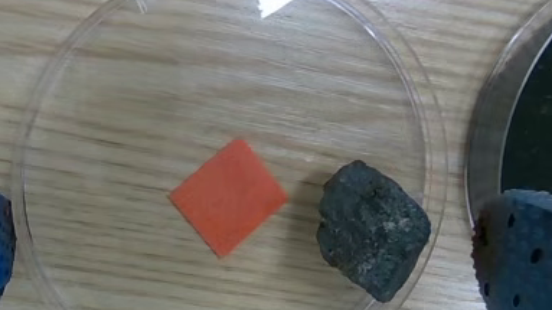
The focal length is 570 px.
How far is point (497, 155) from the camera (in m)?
0.13
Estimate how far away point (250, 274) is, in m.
0.14
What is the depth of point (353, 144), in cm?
13.2
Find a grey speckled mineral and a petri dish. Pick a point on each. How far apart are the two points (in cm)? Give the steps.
Grey speckled mineral: at (374, 231), depth ≈ 12.4 cm
Petri dish: at (214, 54), depth ≈ 12.2 cm
Offset in the image plane ≈ 5.2 cm
Depth offset = 12.4 - 12.2 = 0.2 cm
Distance = √(offset in the image plane² + depth offset²) = √(5.2² + 0.2²) = 5.2 cm
